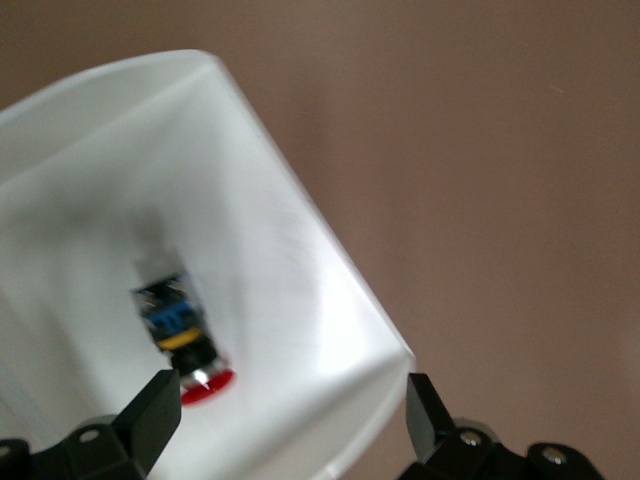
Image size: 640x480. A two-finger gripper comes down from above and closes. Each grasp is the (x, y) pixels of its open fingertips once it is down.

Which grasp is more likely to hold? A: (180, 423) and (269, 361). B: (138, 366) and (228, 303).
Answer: B

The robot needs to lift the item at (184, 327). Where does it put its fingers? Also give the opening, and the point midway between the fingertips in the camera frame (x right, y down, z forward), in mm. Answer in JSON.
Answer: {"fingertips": [[151, 355], [217, 319]], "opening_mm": 57, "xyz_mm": [-109, 76, 304]}

